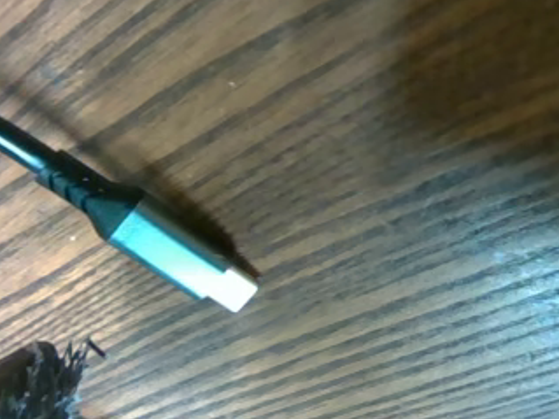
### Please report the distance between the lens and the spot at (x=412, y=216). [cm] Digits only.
9.6

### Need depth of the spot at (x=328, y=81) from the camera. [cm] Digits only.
8.9

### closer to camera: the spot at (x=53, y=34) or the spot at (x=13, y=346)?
spot at (x=53, y=34)

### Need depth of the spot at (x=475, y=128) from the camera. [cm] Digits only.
8.4

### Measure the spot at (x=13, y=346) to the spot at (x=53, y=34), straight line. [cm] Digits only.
8.5

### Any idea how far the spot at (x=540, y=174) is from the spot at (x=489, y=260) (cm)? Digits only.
1.9

